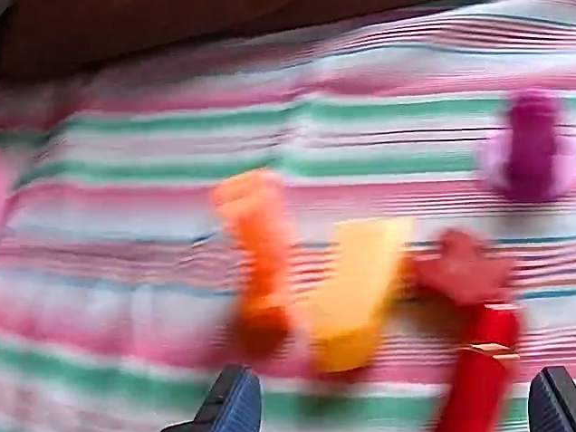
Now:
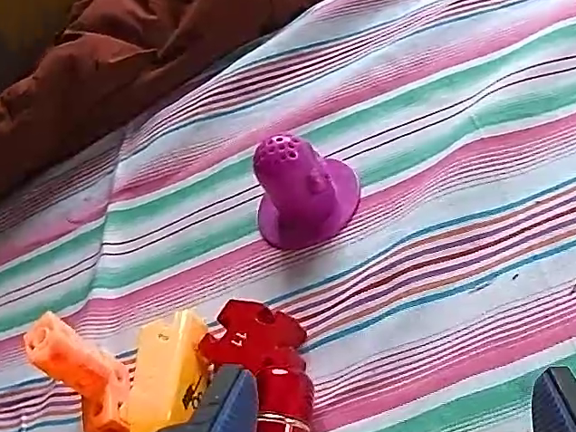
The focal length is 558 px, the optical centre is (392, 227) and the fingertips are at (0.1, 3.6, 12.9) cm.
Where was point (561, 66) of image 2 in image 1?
out of view
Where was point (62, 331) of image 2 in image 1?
[267, 195]
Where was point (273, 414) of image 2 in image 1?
[487, 346]
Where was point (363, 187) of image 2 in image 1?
out of view
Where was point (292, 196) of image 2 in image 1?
[534, 149]
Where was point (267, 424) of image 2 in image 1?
[478, 355]
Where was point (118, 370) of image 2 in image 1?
[290, 258]
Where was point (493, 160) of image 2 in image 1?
out of view
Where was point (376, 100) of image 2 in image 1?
out of view
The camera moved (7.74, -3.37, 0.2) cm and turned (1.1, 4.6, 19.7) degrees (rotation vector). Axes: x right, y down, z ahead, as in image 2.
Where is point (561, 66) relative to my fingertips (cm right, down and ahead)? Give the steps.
In image 1: out of view, so can't triangulate
Depth ~ 28.3 cm
Right of the camera ~ 9.1 cm
Down from the camera ~ -8.7 cm
From the fingertips = (right, down, depth) - fingertips = (9.1, -8.7, 28.3) - (0.1, 3.6, 12.9) = (9.0, -12.3, 15.4) cm
Is that point where the fingertips would close? no
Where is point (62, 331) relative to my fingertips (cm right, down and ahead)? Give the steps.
In image 1: (267, 195)
Lens distortion: too large to triangulate
Depth ~ 20.7 cm
Right of the camera ~ -14.2 cm
Down from the camera ~ 4.5 cm
From the fingertips = (right, down, depth) - fingertips = (-14.2, 4.5, 20.7) - (0.1, 3.6, 12.9) = (-14.3, 0.9, 7.8) cm
Is that point where the fingertips would close? no
